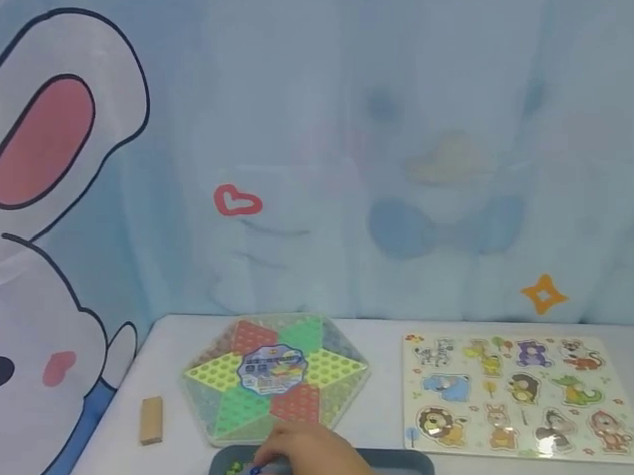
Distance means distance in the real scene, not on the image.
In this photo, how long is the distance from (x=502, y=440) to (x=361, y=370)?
216 mm

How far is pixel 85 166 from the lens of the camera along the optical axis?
23.52 inches

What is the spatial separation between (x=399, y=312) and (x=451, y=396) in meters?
0.187

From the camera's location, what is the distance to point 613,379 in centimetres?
64.3

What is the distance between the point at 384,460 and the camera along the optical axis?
574 millimetres

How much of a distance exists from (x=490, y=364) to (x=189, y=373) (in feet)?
1.489

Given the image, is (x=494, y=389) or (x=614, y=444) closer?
(x=614, y=444)

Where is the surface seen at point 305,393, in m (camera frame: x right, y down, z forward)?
(-0.017, 0.250, 0.667)

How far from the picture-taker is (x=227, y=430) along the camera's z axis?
0.620 m

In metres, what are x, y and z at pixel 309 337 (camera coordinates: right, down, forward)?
(-0.011, 0.180, 0.758)

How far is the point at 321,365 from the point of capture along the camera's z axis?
0.705 m

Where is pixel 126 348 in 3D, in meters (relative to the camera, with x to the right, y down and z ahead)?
(-0.298, 0.195, 0.740)

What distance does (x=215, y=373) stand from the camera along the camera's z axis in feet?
2.335

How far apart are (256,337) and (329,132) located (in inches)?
15.05

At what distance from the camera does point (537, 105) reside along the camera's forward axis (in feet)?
1.765

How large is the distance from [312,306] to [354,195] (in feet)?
0.809

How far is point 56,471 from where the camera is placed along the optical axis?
58.4 cm

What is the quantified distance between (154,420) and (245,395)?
0.432 ft

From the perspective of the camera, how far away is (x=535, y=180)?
0.612 metres
